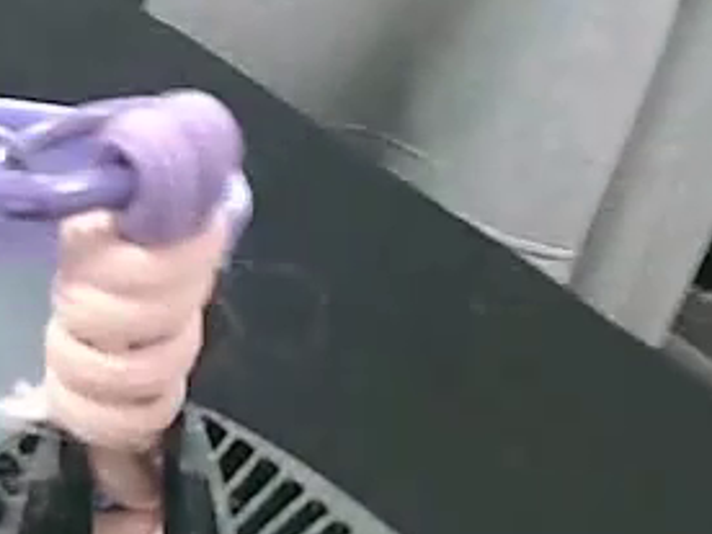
### What is the range offset of point column 499, row 486 behind point column 168, row 210?
10.0 in.

### Please tell me whether point column 581, row 326 or point column 496, row 530 is farther from the camera.
Point column 581, row 326.

### Which has more distance from the camera: point column 264, row 300 or point column 491, row 207?
Point column 491, row 207.

### Between point column 496, row 530 and point column 264, row 300, what's the distance?
4.1 in.

### Say the depth of point column 651, row 199.
25.5 in.

### What distance separates point column 499, row 486 from point column 491, row 207?
11.7 in.

### Taking depth into account, what's the distance between point column 168, row 210 and point column 651, row 199?
22.0 in.

